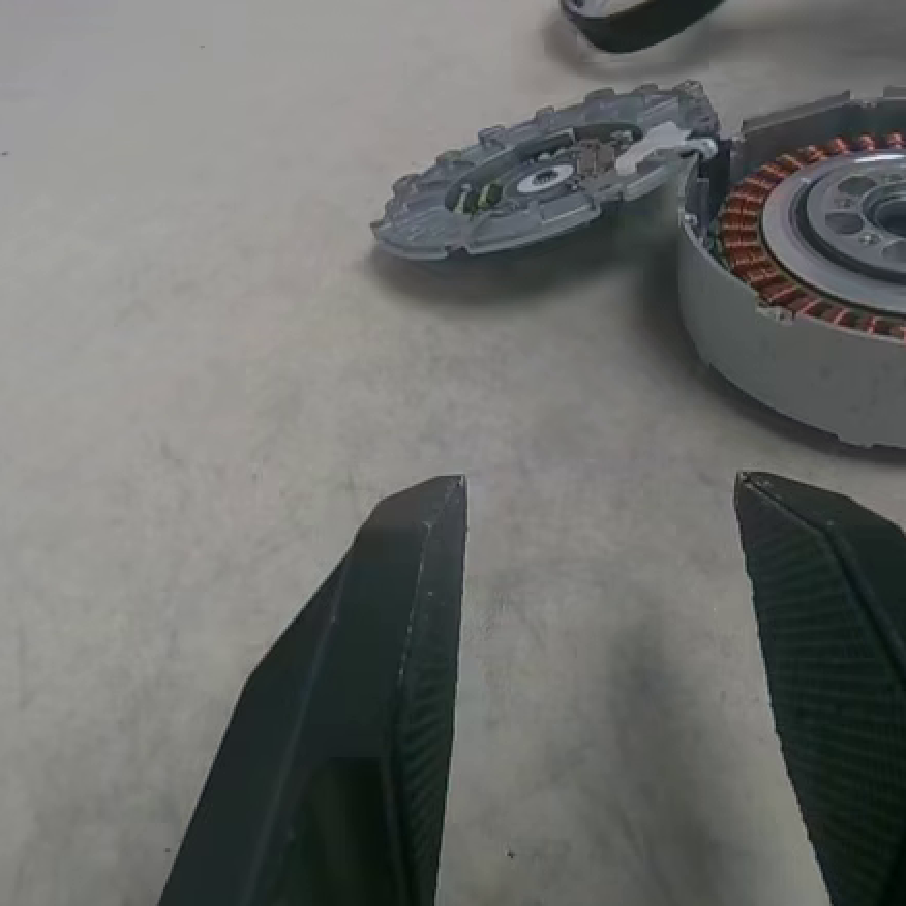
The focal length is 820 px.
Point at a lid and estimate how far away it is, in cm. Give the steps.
Pixel: (536, 178)
Edges: (377, 236), (713, 112)
Apparent span = √((713 - 377)² + (236 - 112)²) = 358 px
Physical span ≈ 7.3 cm
Depth = focal length · physical span / apparent span = 820 · 7.3 / 358 = 16.7 cm
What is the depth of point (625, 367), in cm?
15.1
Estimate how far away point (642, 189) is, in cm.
15.0
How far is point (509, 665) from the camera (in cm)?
11.0
